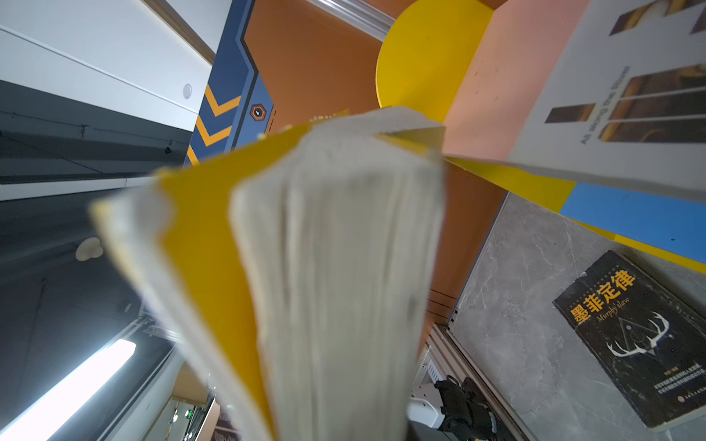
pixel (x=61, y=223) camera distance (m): 2.1
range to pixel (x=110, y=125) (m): 2.8
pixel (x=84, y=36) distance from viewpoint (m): 1.4
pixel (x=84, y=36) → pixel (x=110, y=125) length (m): 1.8
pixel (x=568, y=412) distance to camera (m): 0.4
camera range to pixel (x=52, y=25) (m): 1.2
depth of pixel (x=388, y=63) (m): 0.4
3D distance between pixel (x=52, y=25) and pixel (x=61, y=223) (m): 1.6
